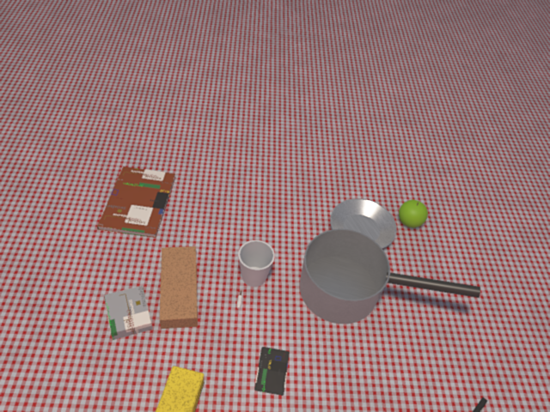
The camera sees the box at (x=127, y=312) at a depth of 964 millimeters.
The spot at pixel (x=363, y=253) appears at a camera distance of 1084 millimeters.
The distance from the camera to the card at (x=271, y=371) is 942 millimeters.
The camera is separated from the plate at (x=365, y=220) by 1200 millimeters.
